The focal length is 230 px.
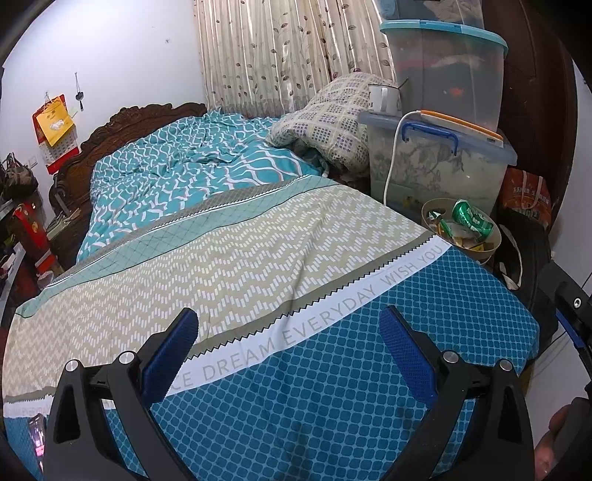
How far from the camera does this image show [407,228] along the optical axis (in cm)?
39.8

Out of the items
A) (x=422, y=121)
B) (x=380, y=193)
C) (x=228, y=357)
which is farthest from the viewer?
(x=380, y=193)

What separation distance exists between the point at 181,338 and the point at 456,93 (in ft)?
2.280

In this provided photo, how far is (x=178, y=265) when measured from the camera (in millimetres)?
403

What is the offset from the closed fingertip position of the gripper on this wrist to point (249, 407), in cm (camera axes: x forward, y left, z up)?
(6.1, 4.2, -13.0)

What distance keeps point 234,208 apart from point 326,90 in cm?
70.7

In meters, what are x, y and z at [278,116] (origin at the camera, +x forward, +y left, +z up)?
(1.544, 0.097, 1.023)

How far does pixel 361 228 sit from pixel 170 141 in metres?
1.869

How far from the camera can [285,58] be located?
1.169m

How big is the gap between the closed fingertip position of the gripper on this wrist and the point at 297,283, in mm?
197

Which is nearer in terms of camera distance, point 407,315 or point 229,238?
point 407,315

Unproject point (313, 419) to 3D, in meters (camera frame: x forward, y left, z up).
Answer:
(0.176, -0.023, -0.168)

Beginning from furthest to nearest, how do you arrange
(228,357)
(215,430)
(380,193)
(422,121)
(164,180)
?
(164,180) → (380,193) → (422,121) → (228,357) → (215,430)

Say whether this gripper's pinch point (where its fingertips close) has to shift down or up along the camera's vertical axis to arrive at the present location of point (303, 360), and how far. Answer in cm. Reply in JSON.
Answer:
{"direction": "down", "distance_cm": 9.0}

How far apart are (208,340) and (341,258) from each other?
23.4 centimetres

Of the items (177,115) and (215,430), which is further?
(177,115)

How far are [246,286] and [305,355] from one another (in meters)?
0.145

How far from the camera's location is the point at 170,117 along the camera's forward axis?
5.614ft

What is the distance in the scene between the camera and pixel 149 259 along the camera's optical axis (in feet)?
1.440

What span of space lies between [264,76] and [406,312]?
1.788 meters

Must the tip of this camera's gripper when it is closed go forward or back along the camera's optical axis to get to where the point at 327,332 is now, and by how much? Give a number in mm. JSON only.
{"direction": "forward", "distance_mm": 128}

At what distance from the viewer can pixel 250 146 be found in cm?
93.5

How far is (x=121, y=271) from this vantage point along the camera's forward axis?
415mm

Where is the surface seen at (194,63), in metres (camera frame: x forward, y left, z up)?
(1.627, 1.007, 1.938)

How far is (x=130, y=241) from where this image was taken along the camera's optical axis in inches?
18.66

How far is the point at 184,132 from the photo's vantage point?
165.6 cm

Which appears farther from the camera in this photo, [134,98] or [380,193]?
[134,98]
